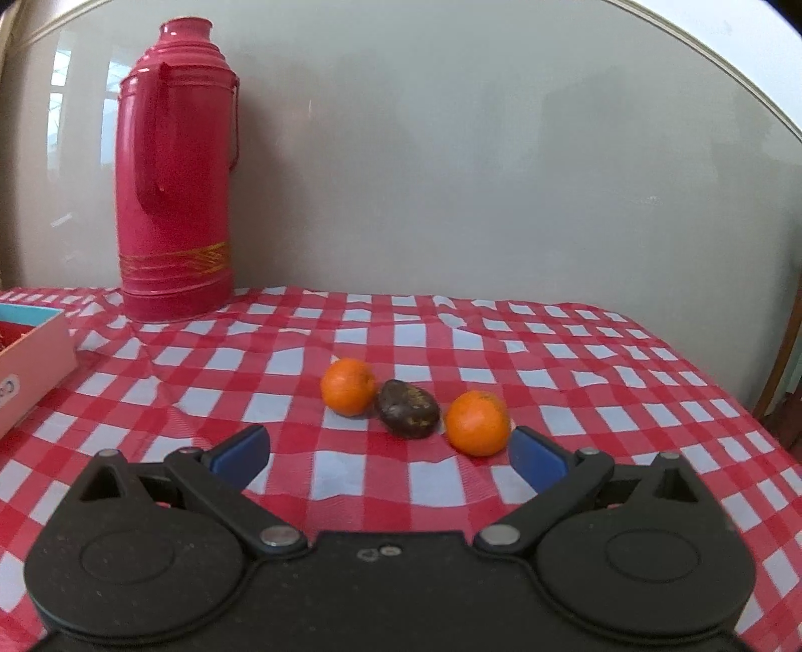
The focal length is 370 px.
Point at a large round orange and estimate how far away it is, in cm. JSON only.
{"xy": [477, 420], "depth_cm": 21.4}
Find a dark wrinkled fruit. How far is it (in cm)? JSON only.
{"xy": [407, 411], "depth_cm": 23.0}
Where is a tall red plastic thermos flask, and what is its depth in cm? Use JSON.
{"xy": [179, 91], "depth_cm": 26.9}
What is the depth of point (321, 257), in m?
0.499
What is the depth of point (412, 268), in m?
0.509
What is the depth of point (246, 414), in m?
0.245
